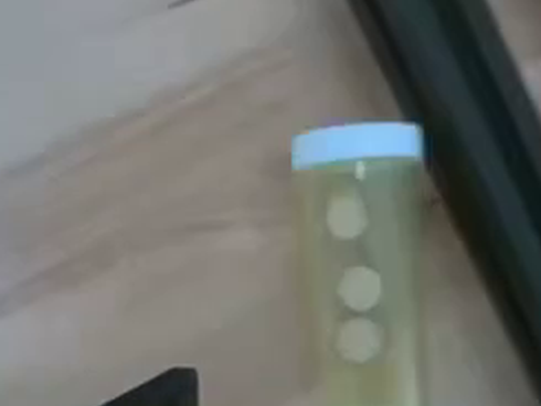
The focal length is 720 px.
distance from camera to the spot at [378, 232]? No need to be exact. roughly 16 centimetres
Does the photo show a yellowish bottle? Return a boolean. true
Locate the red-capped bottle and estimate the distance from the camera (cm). not found
